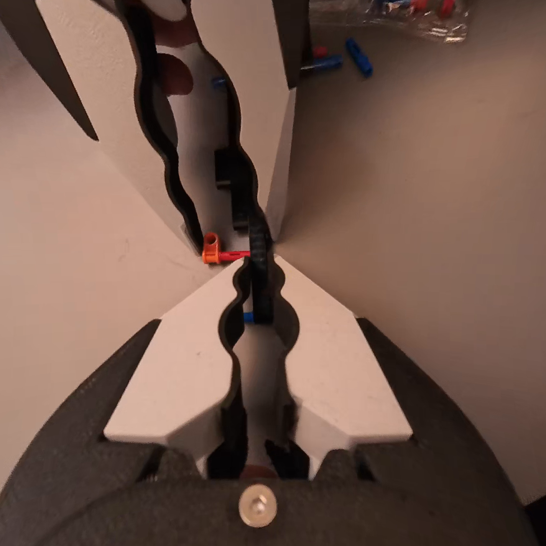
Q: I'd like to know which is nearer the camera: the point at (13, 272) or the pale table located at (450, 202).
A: the pale table located at (450, 202)
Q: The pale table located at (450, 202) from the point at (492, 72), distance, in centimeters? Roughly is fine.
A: 7 cm
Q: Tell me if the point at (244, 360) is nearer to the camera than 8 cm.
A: nope
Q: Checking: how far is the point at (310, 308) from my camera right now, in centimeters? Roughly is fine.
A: 10 cm
